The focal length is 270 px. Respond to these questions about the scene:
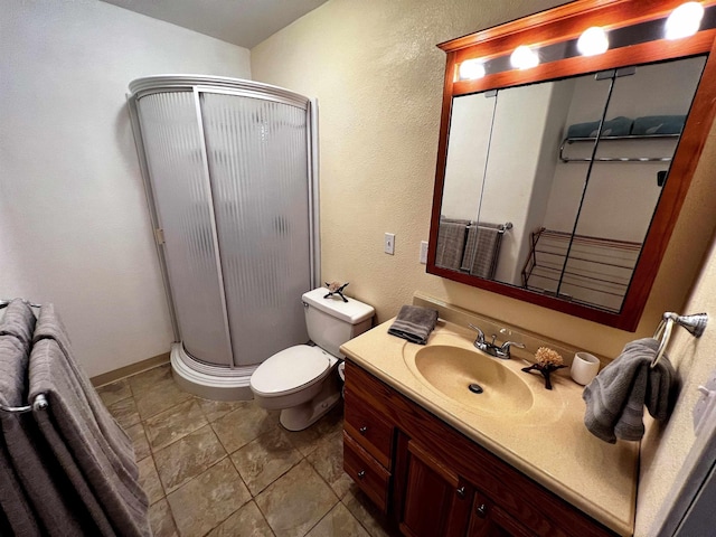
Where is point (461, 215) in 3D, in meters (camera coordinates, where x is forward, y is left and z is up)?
(1.19, -0.45, 0.23)

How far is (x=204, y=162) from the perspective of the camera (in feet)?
4.95

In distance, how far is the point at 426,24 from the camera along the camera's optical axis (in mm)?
1133

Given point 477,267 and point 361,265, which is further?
point 361,265

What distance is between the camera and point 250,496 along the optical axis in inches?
52.7

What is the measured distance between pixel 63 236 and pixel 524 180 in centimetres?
250

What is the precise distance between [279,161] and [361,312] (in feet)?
3.41

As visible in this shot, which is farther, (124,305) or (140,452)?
(124,305)

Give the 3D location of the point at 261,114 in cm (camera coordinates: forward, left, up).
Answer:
(155, 54, 87)

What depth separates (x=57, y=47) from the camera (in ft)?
4.82

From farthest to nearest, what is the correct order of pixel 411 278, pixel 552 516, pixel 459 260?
pixel 411 278, pixel 459 260, pixel 552 516

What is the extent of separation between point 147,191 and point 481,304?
223cm

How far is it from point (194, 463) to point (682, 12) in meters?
2.54

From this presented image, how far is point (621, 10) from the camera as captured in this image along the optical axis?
0.76 m

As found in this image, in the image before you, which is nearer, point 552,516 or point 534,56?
point 552,516

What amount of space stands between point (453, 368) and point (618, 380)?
23.2 inches

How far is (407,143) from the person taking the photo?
130 centimetres

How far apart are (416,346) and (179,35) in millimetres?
2402

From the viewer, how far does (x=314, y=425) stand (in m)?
1.73

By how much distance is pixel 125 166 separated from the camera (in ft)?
5.89

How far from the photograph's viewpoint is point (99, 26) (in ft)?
5.06

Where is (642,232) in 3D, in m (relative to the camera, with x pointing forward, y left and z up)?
(0.81, -0.84, 0.11)

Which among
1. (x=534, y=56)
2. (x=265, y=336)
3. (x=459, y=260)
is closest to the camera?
(x=534, y=56)
